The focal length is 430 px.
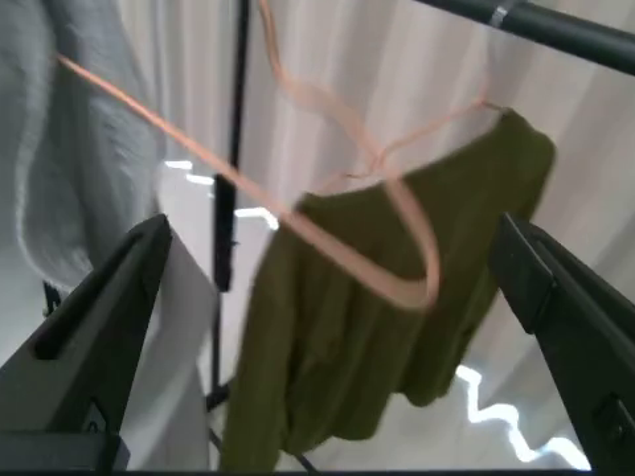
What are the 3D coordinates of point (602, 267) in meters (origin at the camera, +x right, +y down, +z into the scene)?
(0.671, 0.070, 1.029)

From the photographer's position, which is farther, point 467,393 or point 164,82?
point 164,82

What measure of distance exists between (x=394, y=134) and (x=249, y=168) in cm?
71.8

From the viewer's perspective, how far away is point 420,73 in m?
1.151

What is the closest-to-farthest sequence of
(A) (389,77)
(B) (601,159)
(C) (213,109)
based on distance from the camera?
(B) (601,159) → (A) (389,77) → (C) (213,109)

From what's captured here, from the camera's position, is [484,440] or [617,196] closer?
[617,196]

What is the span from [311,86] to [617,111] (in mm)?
837

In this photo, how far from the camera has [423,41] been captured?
1106 millimetres

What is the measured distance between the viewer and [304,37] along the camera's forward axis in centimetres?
134.5

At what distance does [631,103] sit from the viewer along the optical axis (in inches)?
34.34

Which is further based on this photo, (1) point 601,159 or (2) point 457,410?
(2) point 457,410

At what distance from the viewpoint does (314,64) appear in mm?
1356

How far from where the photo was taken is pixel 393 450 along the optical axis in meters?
1.213

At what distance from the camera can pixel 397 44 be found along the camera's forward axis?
115.9cm

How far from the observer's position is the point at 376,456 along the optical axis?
3.947 feet

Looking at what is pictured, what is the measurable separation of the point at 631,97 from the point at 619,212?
24.6 cm

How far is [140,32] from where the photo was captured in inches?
73.86

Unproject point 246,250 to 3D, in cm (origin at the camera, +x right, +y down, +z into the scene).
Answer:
(-28.7, 5.2, 171.5)

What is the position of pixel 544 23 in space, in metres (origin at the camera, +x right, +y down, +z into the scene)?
(0.180, -0.171, 0.346)

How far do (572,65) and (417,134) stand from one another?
407 mm

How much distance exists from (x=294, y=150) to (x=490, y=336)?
901 millimetres

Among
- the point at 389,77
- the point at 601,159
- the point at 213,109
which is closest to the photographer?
the point at 601,159

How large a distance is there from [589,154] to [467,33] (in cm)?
39.1
